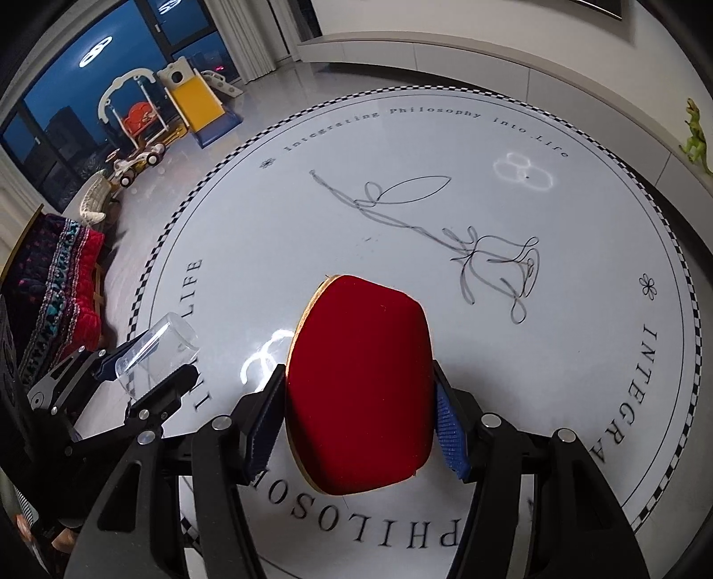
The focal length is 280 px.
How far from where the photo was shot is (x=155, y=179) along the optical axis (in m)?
1.57

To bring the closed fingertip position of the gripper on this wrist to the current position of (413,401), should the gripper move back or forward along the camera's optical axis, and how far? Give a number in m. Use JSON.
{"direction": "back", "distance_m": 0.038}

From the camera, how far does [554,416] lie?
0.512ft

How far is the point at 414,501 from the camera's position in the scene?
0.15 metres

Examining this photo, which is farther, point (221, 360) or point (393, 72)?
point (393, 72)

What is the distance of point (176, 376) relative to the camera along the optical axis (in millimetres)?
143

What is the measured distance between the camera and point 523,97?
2.495 ft

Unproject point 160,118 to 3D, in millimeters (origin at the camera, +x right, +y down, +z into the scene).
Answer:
(-1983, -1832, 1738)

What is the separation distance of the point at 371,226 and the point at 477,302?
0.422 feet

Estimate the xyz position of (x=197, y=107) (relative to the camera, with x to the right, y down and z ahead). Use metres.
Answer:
(-1.385, -1.671, 1.615)

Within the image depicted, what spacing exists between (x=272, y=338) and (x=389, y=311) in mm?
161

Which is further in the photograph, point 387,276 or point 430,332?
point 387,276

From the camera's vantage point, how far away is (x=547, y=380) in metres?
0.17

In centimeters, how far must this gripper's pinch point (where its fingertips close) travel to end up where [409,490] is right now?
10.9

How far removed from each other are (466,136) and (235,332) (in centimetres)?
39.0

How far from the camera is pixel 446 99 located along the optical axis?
383 mm

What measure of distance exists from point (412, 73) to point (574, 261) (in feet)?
6.83

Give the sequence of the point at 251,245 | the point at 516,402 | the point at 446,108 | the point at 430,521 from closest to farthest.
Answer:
the point at 430,521, the point at 516,402, the point at 251,245, the point at 446,108

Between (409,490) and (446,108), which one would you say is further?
(446,108)

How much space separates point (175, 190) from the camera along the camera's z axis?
132.4cm

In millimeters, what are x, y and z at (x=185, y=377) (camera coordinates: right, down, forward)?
(-114, 51, 151)

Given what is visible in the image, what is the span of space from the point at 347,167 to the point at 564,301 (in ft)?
0.97

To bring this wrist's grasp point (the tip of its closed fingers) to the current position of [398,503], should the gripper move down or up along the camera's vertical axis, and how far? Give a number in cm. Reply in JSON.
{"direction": "down", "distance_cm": 10.8}

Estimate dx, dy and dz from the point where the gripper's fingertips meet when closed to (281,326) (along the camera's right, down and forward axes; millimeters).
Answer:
(-70, -13, 110)

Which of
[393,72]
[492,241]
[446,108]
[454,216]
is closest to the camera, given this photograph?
[492,241]

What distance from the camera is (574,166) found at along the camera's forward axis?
260mm

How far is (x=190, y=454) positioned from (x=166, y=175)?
7.303 ft
